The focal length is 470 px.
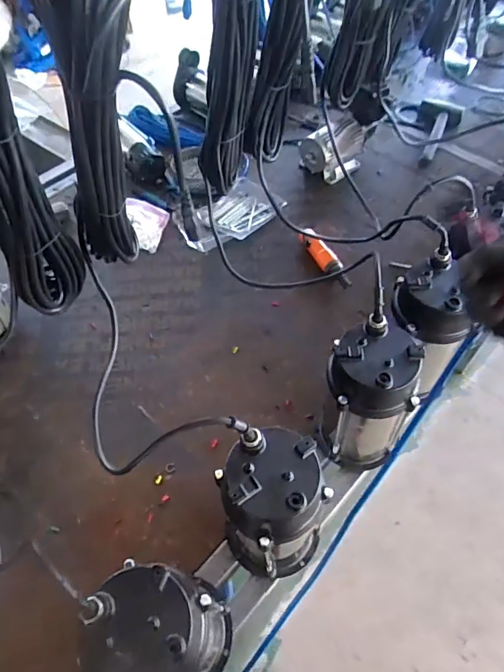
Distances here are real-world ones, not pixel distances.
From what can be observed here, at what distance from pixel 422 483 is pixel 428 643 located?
17.58 inches

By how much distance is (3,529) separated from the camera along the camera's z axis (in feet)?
2.37

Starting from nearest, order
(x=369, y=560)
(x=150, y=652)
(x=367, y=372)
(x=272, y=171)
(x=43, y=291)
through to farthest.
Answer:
(x=150, y=652), (x=43, y=291), (x=367, y=372), (x=272, y=171), (x=369, y=560)

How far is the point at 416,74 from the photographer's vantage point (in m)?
1.51

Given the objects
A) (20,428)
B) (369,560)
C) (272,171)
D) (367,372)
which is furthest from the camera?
(369,560)

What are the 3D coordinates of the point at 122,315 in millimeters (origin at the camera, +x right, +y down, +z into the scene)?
(-265, -42, 954)

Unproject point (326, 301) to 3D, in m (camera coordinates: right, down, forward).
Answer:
(0.155, -0.072, 0.974)

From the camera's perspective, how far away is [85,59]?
381 mm

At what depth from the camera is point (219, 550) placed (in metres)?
0.71

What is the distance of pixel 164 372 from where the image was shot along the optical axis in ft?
2.92

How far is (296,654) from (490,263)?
49.30 inches

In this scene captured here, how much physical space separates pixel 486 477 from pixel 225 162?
1.36 metres

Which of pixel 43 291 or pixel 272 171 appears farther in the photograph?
pixel 272 171

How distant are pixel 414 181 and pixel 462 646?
1.27 meters

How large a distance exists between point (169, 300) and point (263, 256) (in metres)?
0.24

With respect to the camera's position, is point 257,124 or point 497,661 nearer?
point 257,124

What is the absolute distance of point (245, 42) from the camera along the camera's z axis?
52.6 cm

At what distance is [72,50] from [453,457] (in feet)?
5.18

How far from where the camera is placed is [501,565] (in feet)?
4.60

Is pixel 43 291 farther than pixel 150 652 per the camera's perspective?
Yes

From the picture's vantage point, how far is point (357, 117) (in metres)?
1.16

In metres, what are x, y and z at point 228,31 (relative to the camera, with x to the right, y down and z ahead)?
(-0.026, -0.331, 0.507)

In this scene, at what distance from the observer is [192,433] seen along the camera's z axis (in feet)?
2.70
